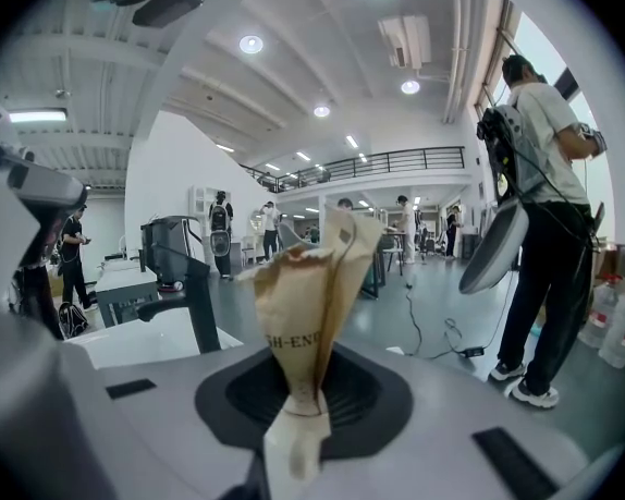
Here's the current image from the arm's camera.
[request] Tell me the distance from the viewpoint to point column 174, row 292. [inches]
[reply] About 71.1 in.
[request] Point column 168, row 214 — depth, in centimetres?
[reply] 258.6 cm, roughly.
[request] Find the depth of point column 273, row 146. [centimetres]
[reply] The camera is 678.3 cm from point column 273, row 146.
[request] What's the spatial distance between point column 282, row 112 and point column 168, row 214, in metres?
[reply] It comes to 5.883 m.
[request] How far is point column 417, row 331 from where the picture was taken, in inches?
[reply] The depth is 40.1 in.
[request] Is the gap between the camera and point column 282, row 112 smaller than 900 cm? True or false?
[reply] True.
